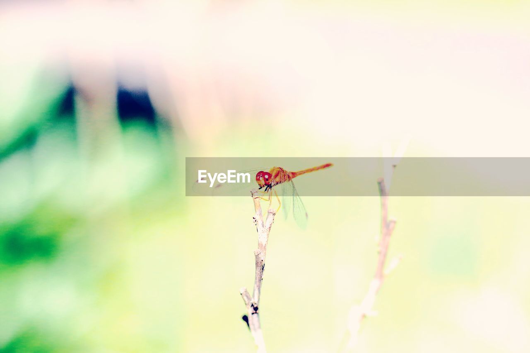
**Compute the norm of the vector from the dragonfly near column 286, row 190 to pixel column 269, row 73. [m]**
~0.094 m

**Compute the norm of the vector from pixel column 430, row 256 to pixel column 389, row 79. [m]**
~0.104 m

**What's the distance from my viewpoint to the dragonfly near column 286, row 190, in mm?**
~180 mm

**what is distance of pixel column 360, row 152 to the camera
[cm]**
~23.7 cm

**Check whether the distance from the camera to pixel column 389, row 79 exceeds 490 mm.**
no

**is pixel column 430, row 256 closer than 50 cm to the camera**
yes

